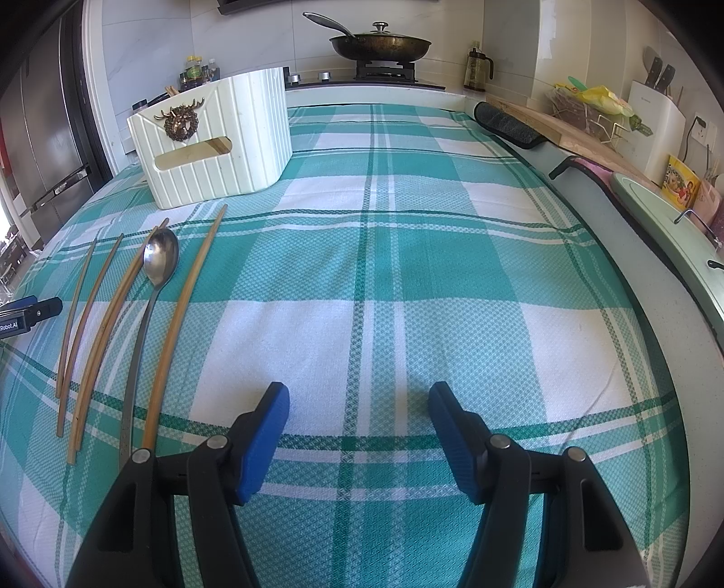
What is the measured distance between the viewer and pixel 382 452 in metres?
0.105

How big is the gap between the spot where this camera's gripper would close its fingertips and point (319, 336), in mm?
34

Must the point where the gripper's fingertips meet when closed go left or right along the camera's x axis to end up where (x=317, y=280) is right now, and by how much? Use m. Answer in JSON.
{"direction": "left", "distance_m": 0.025}

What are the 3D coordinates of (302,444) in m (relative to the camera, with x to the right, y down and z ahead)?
(-0.023, 0.056, 0.107)

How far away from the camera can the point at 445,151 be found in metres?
0.319

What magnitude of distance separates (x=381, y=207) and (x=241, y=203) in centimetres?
13.1

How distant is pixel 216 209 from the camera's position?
23.0 centimetres

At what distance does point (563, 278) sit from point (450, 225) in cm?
9.8

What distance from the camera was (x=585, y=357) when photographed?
0.407 feet

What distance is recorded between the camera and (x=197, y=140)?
190 mm

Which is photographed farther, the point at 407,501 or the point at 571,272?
the point at 571,272

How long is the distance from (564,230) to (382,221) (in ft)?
0.568

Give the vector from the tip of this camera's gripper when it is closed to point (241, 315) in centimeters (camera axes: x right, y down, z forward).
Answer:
(-6.7, -3.5, 2.1)

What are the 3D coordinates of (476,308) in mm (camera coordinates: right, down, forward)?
(68, -3, 149)

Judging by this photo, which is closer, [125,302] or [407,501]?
[407,501]

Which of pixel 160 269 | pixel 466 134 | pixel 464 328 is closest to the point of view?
pixel 464 328

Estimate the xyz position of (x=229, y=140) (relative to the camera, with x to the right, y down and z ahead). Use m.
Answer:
(-0.116, -0.157, 0.198)

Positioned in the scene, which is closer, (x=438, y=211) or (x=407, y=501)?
(x=407, y=501)

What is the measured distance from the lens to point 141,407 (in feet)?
0.365

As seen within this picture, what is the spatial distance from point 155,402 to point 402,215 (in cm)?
21.2

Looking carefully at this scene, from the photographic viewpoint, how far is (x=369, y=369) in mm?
129

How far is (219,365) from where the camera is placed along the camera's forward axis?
0.130 m

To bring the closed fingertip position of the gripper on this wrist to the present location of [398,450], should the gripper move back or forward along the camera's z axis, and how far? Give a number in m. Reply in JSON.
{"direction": "back", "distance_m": 0.024}

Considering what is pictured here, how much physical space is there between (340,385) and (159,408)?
9.7 centimetres

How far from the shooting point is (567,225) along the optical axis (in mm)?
200

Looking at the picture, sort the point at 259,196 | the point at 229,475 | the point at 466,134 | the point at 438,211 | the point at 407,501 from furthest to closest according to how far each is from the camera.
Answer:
the point at 466,134
the point at 259,196
the point at 438,211
the point at 407,501
the point at 229,475

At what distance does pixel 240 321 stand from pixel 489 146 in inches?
16.64
